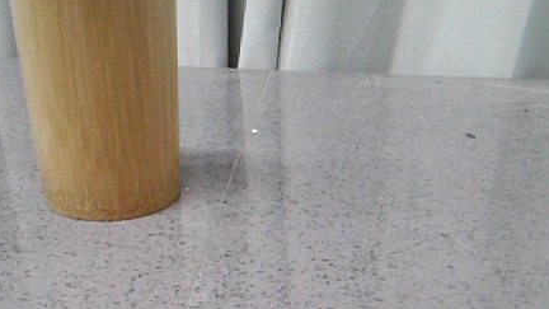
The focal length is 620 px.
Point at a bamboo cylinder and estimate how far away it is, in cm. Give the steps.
Position in the image: (93, 15)
Endpoints: (26, 89), (177, 83)
Span in the image = √((177 - 26)² + (89 - 83)²) = 151 px
Physical span ≈ 7.7 cm
Depth = focal length × physical span / span in the image = 620 × 7.7 / 151 = 31.6 cm
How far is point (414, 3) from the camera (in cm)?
63.1
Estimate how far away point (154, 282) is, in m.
0.285
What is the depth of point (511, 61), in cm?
61.5
